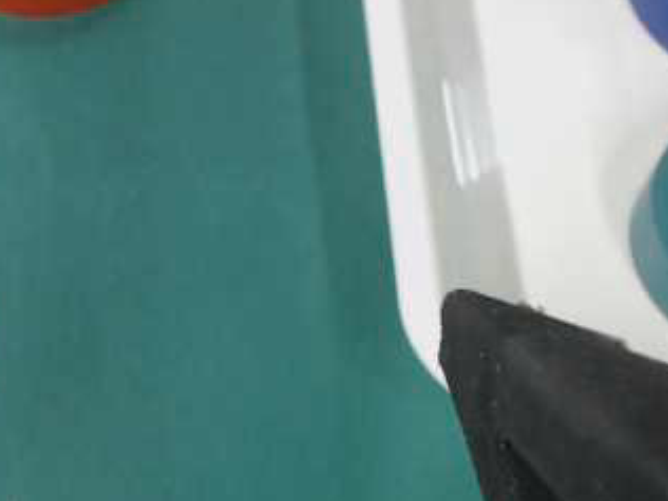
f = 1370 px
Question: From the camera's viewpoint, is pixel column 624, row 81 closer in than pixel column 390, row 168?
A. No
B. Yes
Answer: A

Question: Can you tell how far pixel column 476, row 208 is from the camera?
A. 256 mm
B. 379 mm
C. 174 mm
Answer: B

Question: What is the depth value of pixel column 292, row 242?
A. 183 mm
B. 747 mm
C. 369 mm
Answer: C

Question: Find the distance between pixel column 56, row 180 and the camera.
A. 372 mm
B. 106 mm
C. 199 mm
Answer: A

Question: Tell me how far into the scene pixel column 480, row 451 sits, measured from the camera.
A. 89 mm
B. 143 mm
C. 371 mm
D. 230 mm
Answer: B

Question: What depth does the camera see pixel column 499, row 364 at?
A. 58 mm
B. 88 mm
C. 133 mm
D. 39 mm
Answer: C

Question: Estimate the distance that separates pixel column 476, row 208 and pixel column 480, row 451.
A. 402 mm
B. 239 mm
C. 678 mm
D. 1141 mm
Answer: B

